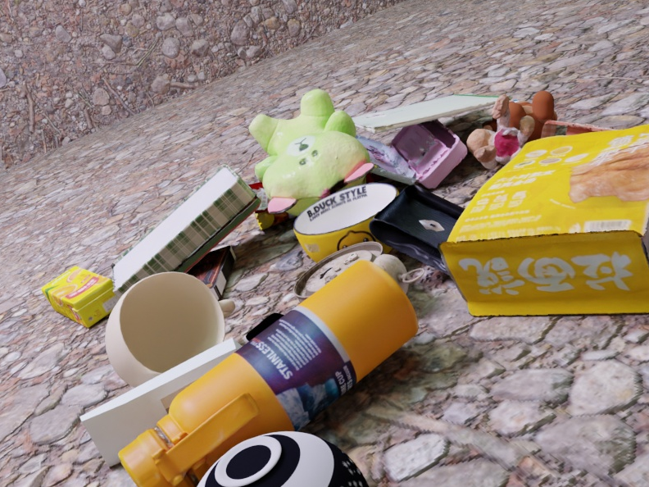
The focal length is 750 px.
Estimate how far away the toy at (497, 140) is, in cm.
92.1
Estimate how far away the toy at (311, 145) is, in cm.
93.6
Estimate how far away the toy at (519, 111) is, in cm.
99.1
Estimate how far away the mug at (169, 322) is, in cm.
69.9
